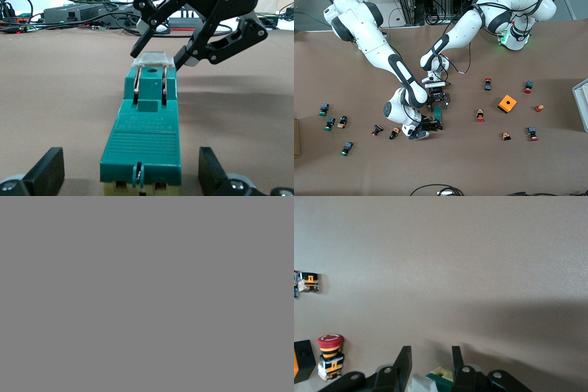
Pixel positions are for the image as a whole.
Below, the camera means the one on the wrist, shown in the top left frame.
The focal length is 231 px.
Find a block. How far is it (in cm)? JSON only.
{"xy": [143, 133], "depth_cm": 14.5}
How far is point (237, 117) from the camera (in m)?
0.214
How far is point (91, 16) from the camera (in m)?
0.739
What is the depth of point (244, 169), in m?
0.153
